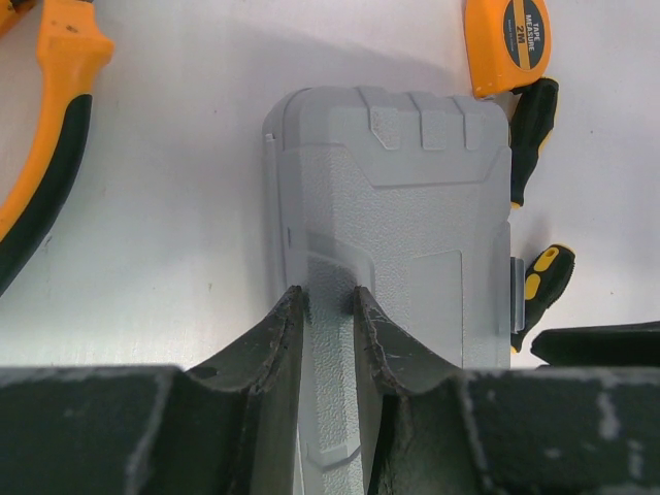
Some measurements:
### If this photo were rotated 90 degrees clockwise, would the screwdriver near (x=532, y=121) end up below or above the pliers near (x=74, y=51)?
below

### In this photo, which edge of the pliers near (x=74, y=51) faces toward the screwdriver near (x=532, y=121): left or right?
right

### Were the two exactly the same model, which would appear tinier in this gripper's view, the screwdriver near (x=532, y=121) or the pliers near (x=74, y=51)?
the screwdriver

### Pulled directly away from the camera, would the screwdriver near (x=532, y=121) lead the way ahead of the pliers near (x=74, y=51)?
yes

